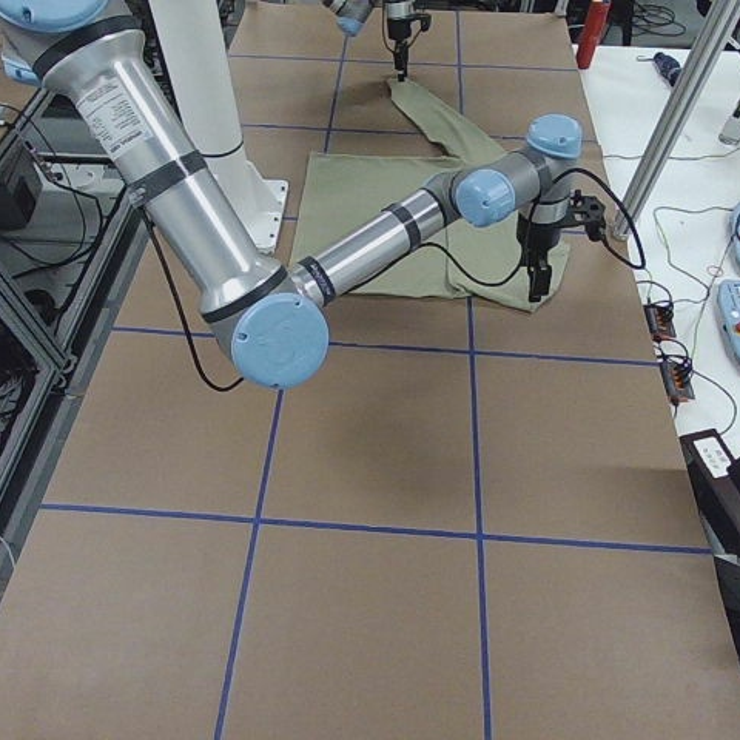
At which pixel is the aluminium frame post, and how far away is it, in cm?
(719, 26), 101.4 cm
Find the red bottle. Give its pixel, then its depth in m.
(592, 33), 2.009 m
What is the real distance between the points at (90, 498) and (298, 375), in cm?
61.2
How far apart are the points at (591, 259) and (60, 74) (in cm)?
120.2
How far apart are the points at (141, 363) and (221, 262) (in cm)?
67.5
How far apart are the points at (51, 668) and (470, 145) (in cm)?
158.0
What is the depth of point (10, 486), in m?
1.91
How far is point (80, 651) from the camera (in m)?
0.91
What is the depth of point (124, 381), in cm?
119.4
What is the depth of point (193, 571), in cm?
97.7
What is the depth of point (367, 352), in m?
1.24
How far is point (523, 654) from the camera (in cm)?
90.2
